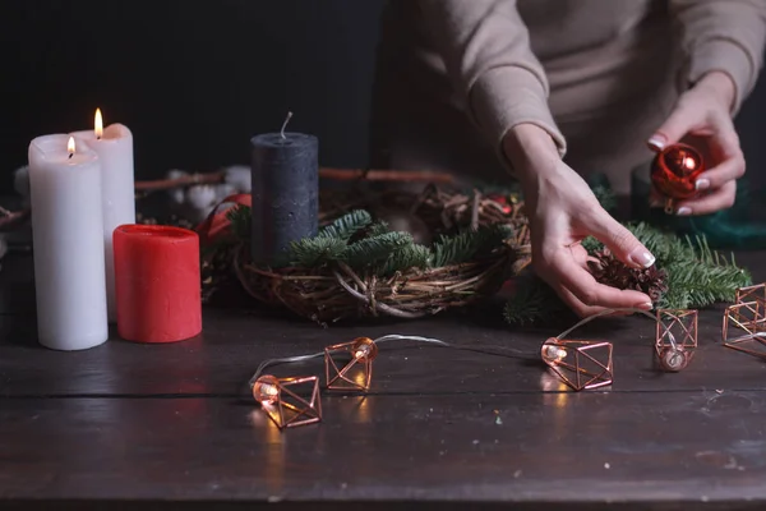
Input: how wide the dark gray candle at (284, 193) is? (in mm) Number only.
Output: 56
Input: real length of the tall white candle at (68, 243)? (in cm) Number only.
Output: 17.2
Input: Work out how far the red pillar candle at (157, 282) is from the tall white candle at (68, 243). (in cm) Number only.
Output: 8.0
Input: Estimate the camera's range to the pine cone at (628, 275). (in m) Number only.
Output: 1.329
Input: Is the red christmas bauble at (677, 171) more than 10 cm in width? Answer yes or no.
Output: no
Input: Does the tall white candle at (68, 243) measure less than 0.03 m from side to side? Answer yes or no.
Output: no
